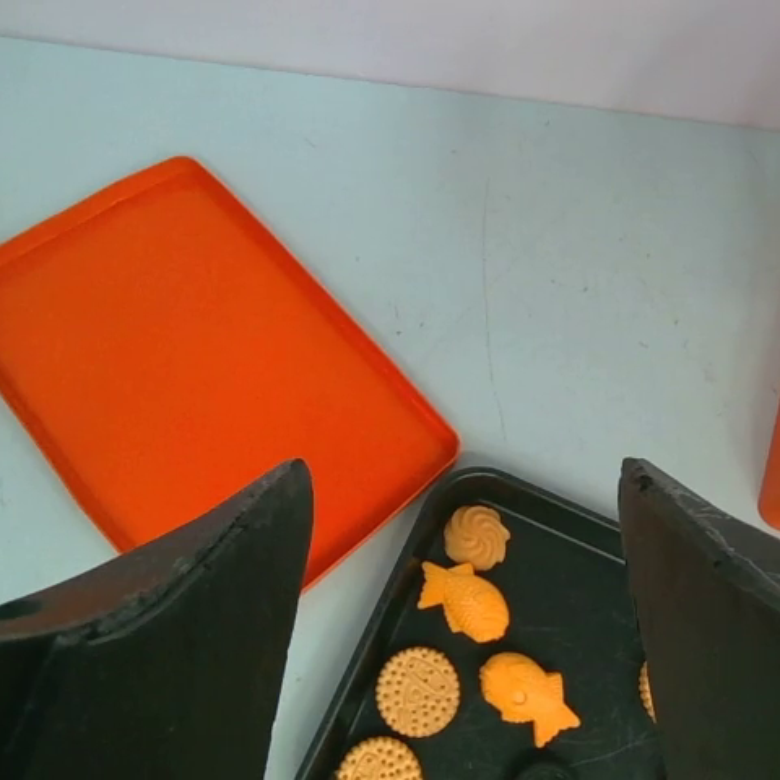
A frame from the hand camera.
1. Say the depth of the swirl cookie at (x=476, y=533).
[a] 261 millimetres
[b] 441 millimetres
b
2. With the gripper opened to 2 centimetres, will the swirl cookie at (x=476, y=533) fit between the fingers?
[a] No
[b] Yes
a
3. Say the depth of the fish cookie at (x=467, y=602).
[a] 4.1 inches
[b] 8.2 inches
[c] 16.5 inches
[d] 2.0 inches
c
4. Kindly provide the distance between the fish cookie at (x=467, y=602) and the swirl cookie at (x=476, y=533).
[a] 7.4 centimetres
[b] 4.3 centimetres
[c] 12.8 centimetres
b
